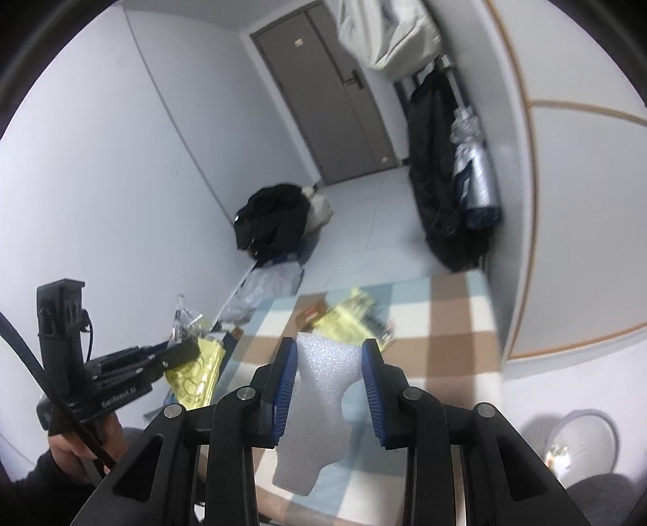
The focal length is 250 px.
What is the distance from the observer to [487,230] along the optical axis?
0.45m

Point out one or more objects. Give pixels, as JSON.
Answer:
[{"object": "bin", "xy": [582, 441]}]

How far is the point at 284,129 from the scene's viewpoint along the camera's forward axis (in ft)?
6.82

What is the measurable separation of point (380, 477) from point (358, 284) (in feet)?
3.10

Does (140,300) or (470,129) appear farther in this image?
(140,300)

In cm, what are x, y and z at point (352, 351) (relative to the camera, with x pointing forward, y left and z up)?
(13.5, -1.2, -3.9)

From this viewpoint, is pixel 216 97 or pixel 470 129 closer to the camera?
pixel 470 129

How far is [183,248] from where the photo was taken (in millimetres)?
1079

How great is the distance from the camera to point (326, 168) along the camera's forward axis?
243.1cm

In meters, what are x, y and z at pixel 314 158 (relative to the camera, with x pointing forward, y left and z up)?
(2.375, 0.168, 1.268)

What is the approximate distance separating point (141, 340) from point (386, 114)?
96.92 inches

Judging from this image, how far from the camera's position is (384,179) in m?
2.06

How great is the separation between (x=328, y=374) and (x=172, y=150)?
142.2 centimetres

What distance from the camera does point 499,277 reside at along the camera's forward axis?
0.47 metres

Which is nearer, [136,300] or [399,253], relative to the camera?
[136,300]

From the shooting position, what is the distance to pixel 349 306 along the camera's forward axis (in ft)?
1.29

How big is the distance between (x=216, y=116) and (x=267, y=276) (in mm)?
1177

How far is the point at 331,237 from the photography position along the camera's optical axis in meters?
1.57
